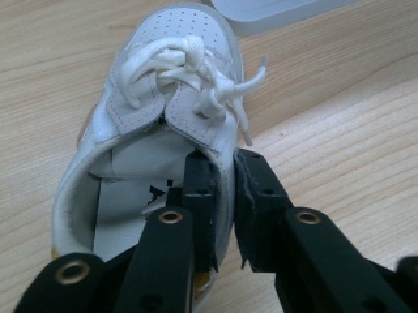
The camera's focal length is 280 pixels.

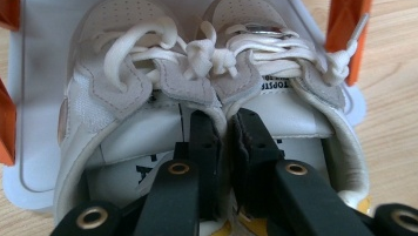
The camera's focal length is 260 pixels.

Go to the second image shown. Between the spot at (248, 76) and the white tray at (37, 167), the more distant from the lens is the white tray at (37, 167).
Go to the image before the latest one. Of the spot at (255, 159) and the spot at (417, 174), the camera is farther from the spot at (417, 174).
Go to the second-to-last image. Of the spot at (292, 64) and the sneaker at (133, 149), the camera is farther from the spot at (292, 64).
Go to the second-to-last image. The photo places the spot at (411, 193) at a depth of 6 inches.
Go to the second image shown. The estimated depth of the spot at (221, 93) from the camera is 4 inches.
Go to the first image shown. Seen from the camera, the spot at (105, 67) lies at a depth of 7 inches.
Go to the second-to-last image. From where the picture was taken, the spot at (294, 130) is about 7 inches away.
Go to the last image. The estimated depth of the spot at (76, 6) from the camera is 8 inches.
